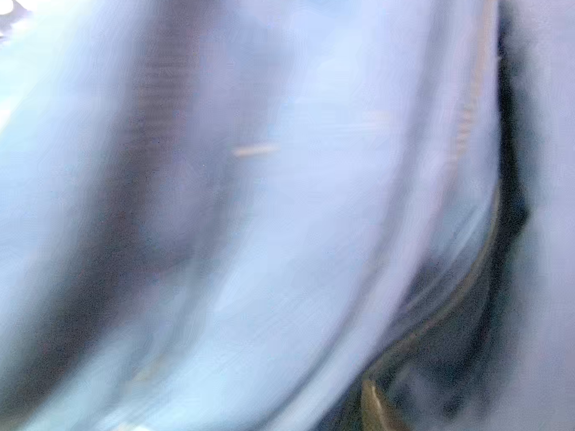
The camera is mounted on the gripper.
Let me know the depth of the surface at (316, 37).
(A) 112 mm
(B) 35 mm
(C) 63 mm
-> (C) 63 mm
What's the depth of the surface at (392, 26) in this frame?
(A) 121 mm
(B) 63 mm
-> (B) 63 mm
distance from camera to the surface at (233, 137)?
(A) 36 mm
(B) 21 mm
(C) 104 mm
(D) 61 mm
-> (D) 61 mm
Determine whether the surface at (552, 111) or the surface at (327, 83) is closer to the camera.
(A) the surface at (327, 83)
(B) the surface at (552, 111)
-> (A) the surface at (327, 83)
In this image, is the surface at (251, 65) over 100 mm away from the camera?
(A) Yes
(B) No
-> (B) No
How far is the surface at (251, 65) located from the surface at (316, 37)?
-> 16 mm
